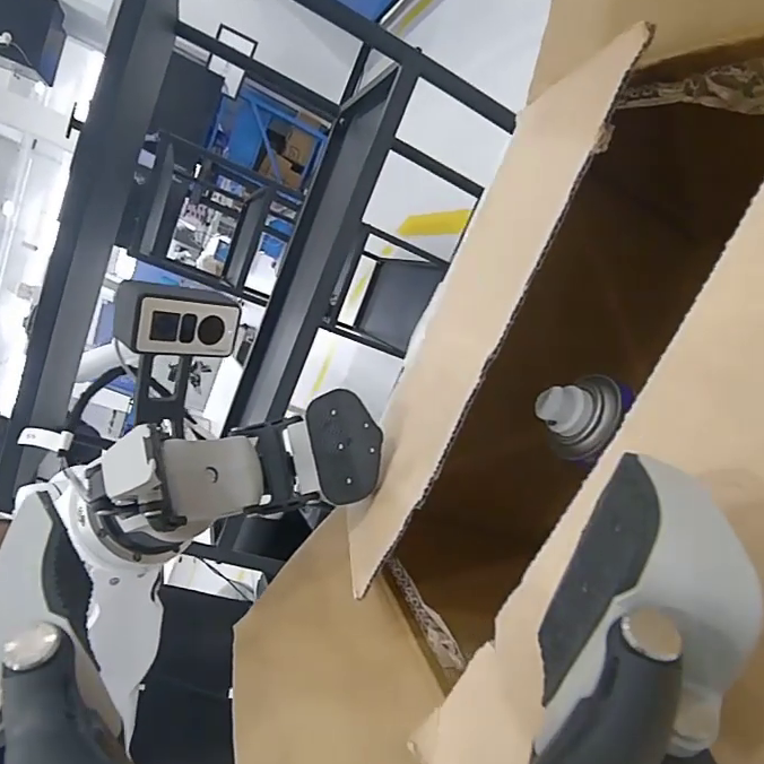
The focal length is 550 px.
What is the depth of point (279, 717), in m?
0.268
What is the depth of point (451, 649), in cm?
21.9
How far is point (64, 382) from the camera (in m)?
0.839
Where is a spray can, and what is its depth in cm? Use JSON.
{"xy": [580, 410], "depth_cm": 24.1}
